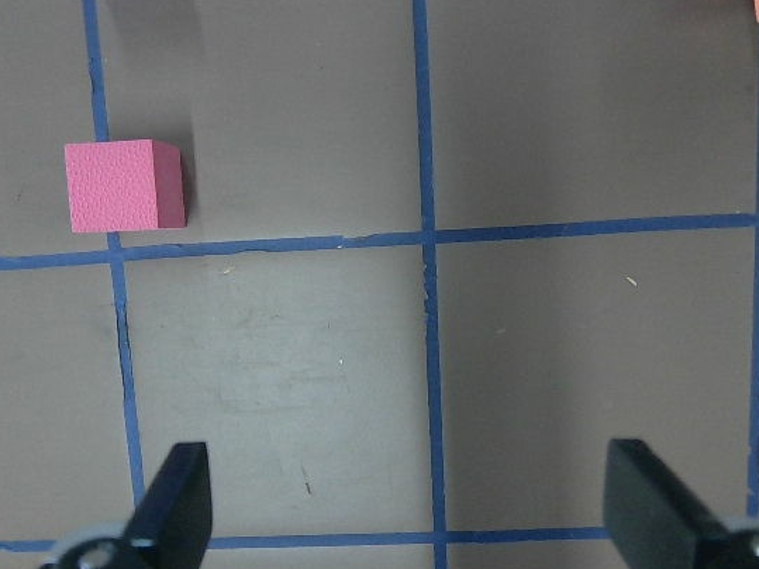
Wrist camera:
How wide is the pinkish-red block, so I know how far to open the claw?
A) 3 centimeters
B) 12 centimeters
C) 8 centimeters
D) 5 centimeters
C
